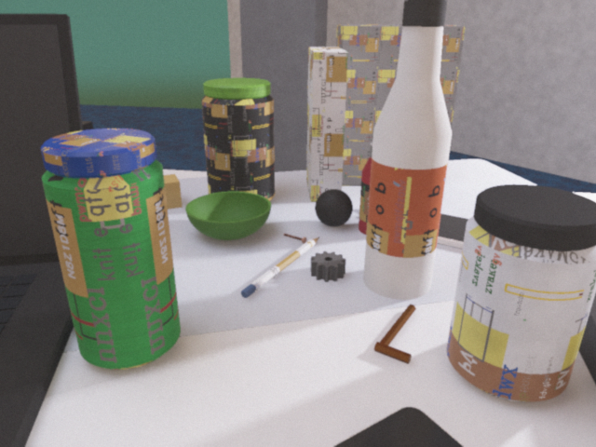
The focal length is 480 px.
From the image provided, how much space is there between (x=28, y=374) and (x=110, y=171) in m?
0.145

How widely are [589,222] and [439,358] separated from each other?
0.138 meters

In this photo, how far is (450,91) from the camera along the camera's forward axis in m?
0.629

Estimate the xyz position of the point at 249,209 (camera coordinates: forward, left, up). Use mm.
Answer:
(553, 57, 16)

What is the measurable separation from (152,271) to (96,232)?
44 millimetres

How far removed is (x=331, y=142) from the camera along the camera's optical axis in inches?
23.05

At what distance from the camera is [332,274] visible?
43.2 centimetres

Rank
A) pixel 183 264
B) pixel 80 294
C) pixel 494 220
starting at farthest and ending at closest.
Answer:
1. pixel 183 264
2. pixel 80 294
3. pixel 494 220

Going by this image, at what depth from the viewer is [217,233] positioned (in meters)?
0.485

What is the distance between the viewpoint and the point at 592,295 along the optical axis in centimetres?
27.4

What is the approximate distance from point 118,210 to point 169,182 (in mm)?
310

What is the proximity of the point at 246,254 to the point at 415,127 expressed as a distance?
0.215m

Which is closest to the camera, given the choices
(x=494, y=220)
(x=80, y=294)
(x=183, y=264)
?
(x=494, y=220)

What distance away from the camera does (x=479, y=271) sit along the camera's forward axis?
28.3cm

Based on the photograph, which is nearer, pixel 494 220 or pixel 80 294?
pixel 494 220

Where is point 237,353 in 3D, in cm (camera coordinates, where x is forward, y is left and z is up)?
(34.1, 4.4, -9.3)

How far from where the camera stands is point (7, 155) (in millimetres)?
415

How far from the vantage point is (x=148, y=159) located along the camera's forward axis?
11.28 inches

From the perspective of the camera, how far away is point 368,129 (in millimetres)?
643

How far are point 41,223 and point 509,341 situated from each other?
0.392m

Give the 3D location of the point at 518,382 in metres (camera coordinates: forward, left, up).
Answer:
(0.288, -0.132, -0.095)
